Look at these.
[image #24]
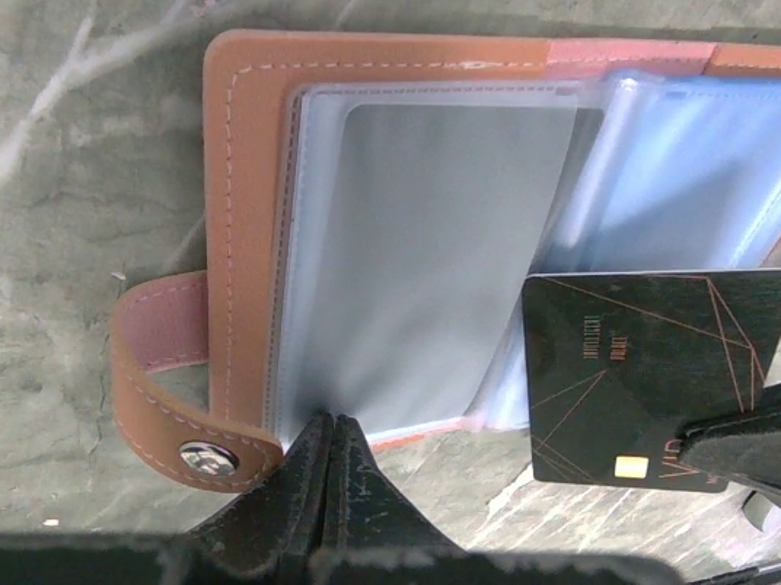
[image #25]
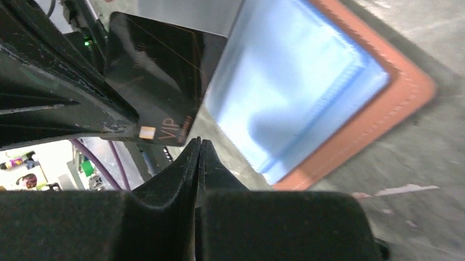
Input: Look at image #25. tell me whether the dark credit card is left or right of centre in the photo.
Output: left
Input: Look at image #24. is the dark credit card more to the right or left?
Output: right
